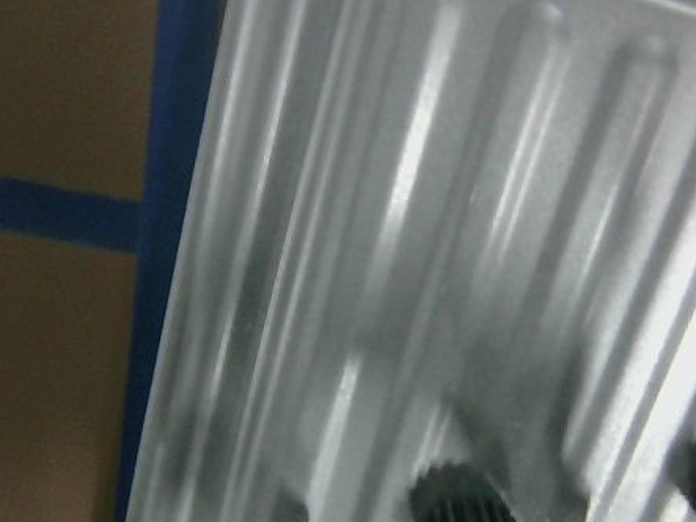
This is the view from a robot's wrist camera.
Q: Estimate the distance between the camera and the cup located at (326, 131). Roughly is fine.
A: I can't find the cup in this picture.
Q: Find the tray and give the pixel.
A: (365, 117)
